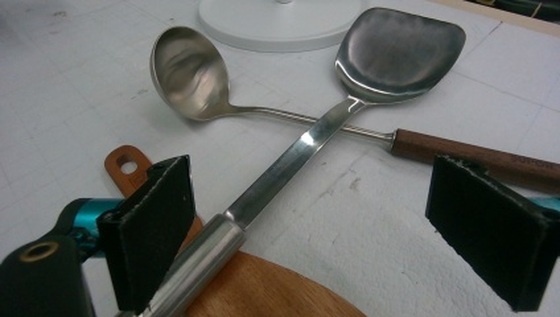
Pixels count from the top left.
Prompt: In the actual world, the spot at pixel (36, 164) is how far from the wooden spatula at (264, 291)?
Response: ~19.0 centimeters

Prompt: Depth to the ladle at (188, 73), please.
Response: 21.4 centimeters, roughly.

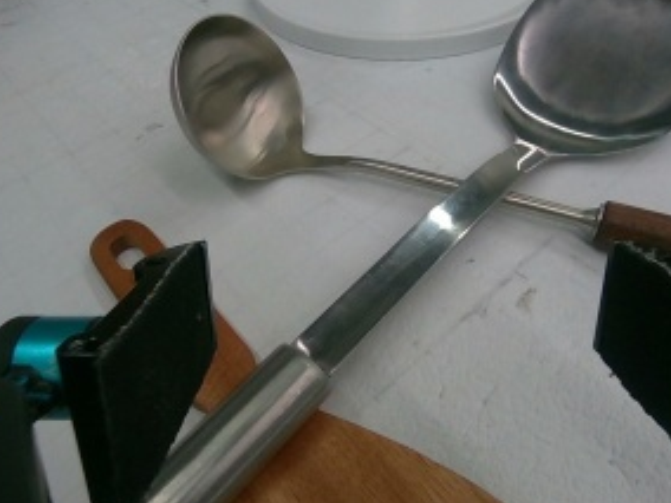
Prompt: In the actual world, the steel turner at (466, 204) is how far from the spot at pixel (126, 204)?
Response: ~14.7 centimeters

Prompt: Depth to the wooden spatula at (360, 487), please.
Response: 14.0 centimeters, roughly.

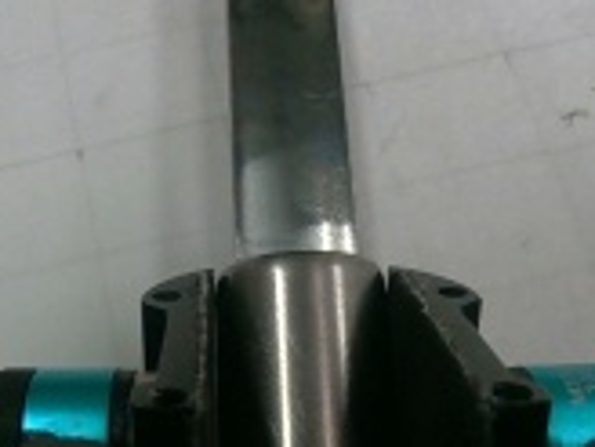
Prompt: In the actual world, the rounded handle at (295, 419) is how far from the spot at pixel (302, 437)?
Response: ~0.2 centimeters

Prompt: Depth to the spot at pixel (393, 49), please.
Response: 13.9 centimeters, roughly.

